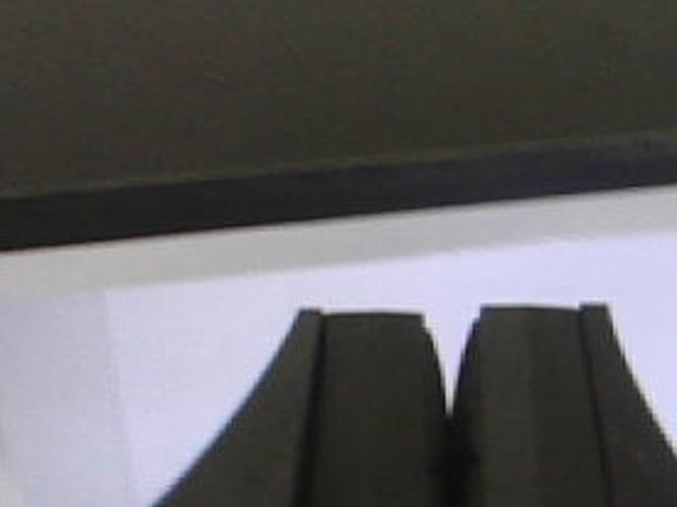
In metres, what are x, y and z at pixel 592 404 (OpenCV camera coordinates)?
(0.023, 0.014, 0.112)

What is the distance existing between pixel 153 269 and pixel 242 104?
0.068 metres

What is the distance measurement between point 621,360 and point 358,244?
1.037ft

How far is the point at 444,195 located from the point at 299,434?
13.16 inches

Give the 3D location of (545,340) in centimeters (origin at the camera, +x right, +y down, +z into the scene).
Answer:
(2.0, 0.8, 11.8)

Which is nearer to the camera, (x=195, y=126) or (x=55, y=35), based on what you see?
(x=195, y=126)

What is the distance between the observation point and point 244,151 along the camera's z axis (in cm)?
42.6

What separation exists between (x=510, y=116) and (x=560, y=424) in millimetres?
338

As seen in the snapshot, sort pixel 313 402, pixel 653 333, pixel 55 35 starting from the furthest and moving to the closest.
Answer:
pixel 653 333 > pixel 55 35 > pixel 313 402

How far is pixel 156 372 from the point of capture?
108.4 cm

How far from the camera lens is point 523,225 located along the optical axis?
0.441 m

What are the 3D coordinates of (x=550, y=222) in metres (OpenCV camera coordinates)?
(0.077, -0.011, 0.443)

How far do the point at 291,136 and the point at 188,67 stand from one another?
0.212 ft

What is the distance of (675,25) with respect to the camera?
0.491 metres

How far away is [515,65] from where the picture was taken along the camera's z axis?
468 millimetres

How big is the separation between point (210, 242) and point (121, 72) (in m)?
0.086

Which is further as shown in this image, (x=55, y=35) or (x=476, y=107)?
(x=55, y=35)

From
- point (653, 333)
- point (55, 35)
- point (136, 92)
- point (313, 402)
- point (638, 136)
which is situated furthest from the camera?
point (653, 333)

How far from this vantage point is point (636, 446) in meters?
0.106

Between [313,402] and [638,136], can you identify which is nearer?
[313,402]

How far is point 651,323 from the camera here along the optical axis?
3.783 feet

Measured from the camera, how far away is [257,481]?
0.303 feet

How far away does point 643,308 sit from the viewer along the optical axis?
1.141 metres
